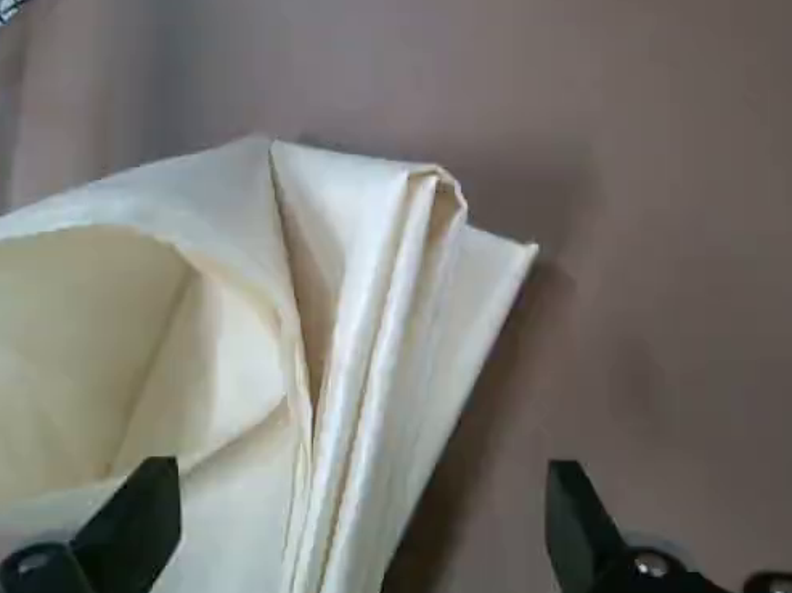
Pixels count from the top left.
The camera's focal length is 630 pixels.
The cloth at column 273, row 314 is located 119 mm from the end effector's fingertips.
